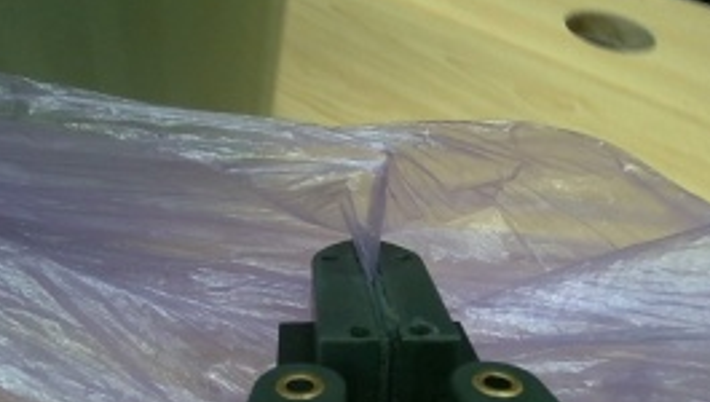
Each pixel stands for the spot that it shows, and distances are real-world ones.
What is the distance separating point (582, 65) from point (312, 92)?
5.68 inches

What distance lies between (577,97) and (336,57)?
0.115 metres

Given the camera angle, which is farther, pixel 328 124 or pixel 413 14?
pixel 413 14

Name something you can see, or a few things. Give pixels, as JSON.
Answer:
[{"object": "purple bag", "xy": [14, 325]}]

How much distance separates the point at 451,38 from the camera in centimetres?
31.6

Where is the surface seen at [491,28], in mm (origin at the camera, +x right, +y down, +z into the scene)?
(74, -94, 332)

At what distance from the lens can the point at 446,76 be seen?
11.28 inches

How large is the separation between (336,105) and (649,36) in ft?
0.666

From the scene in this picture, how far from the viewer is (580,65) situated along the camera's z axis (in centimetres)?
31.0

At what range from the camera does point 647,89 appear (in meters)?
0.301

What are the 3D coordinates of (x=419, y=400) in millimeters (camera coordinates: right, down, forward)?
(8, 27, 77)

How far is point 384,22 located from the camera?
1.054 ft

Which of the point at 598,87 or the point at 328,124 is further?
the point at 598,87

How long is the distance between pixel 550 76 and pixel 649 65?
6.1 cm

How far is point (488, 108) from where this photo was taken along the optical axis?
0.269 metres

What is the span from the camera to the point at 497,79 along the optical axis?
29.0 centimetres

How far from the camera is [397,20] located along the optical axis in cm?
32.5
